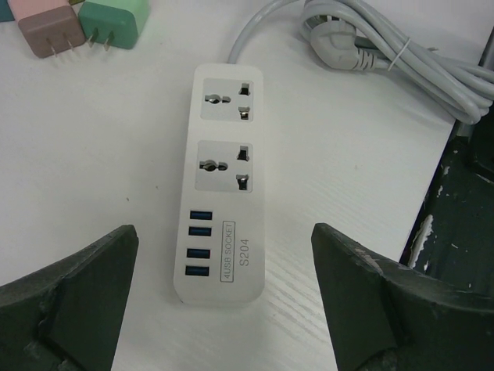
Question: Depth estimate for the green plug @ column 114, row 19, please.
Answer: about 253 mm

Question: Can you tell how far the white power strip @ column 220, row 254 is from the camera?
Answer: about 183 mm

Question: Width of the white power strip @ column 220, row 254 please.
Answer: about 47 mm

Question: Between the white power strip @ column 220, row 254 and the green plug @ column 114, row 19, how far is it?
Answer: about 196 mm

